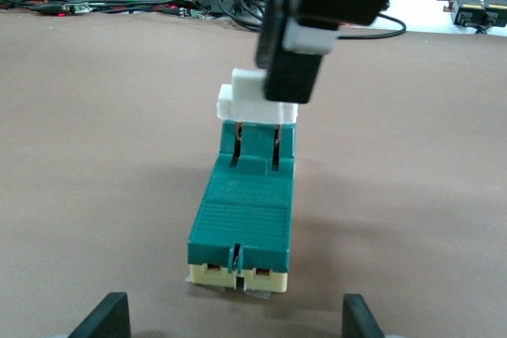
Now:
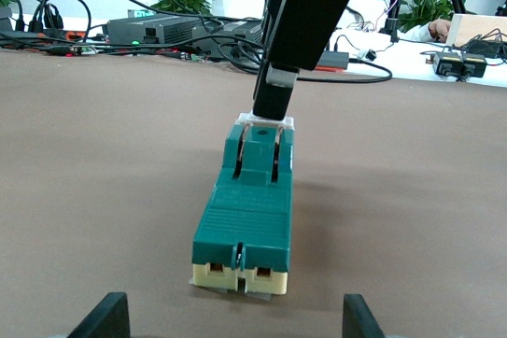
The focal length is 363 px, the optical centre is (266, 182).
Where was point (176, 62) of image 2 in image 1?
[174, 19]
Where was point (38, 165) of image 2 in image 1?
[33, 147]
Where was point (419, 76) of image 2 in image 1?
[436, 28]
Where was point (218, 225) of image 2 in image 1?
[214, 224]
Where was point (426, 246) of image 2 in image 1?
[434, 234]
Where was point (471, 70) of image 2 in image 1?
[494, 19]
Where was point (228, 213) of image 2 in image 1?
[225, 209]
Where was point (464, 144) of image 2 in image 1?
[480, 110]
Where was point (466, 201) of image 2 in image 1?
[479, 179]
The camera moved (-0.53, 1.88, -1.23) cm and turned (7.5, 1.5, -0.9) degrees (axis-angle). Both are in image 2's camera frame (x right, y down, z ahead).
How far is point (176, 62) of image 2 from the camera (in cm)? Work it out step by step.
In image 1: (174, 19)
Lens distortion: small
Without the rotation = (174, 19) rotated by (-7.5, -1.5, 0.9) degrees = (171, 71)
Parallax in y = 71 - 62 = 9 px, too small to triangulate
Depth ≈ 63.9 cm
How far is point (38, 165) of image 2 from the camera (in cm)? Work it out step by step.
In image 1: (33, 147)
Lens distortion: small
Without the rotation = (33, 147) rotated by (-7.5, -1.5, 0.9) degrees = (21, 191)
Parallax in y = 191 - 165 = 26 px
Pixels from centre = 191 - 182 = 9 px
Depth = (focal length × move down - pixels from centre × move ahead) / parallax = (363 × 1.88 - 9 × (-1.23)) / 26 = (682.44 - (-11.07)) / 26 = 693.51 / 26 = 26.7 cm
